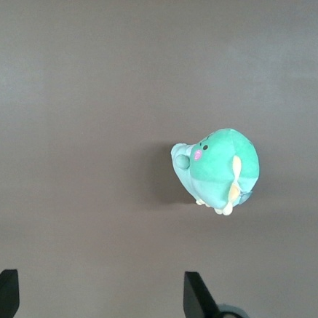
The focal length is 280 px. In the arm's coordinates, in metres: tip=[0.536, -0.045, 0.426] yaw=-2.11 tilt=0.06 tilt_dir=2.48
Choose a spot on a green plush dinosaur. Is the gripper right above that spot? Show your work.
Green plush dinosaur: pixel (219, 168)
Spot straight below the gripper: (116, 168)
Offset right in the image ~ 0.155 m
Offset up in the image ~ 0.024 m
Image right, in the arm's axes = (cos(yaw), sin(yaw)) = (cos(-2.11), sin(-2.11)) = (-0.513, -0.858)
Image up, in the arm's axes = (-sin(yaw), cos(yaw)) = (0.858, -0.513)
Move = offset right * image right + offset up * image up = 0.155 * (-0.513, -0.858) + 0.024 * (0.858, -0.513) = (-0.059, -0.145) m
Target = tip + move = (0.536, -0.045) + (-0.059, -0.145) = (0.477, -0.190) m
Length of the move = sqrt((-0.059)**2 + (-0.145)**2) = 0.157 m
Lined up (within 0.02 m)? 0.157 >= 0.02, so no
